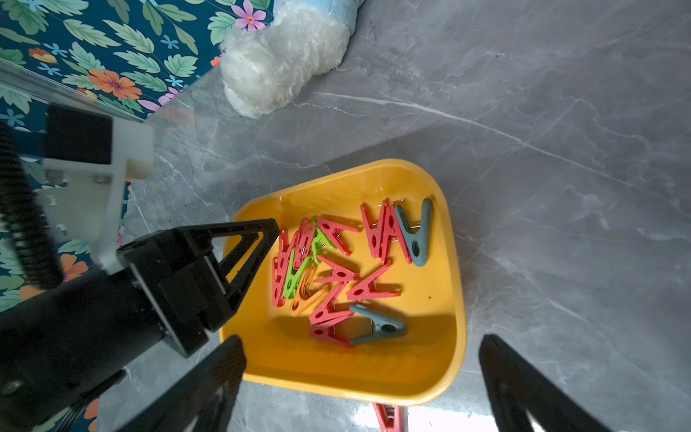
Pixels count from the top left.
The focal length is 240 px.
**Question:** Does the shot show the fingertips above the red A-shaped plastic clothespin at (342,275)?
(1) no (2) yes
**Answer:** (1) no

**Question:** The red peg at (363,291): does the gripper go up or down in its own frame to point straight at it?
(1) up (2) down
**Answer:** (2) down

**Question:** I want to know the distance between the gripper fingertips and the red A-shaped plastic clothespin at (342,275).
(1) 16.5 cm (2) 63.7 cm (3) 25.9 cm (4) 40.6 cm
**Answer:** (1) 16.5 cm

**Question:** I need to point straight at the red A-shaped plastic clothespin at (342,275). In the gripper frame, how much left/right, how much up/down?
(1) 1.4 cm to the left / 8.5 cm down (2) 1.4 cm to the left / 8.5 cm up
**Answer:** (1) 1.4 cm to the left / 8.5 cm down

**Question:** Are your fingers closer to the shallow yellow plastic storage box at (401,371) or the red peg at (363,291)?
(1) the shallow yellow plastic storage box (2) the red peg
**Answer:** (1) the shallow yellow plastic storage box

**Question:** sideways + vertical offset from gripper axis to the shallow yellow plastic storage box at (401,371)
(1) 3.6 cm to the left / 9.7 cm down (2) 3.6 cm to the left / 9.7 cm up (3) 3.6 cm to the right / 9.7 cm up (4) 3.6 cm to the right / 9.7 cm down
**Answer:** (4) 3.6 cm to the right / 9.7 cm down

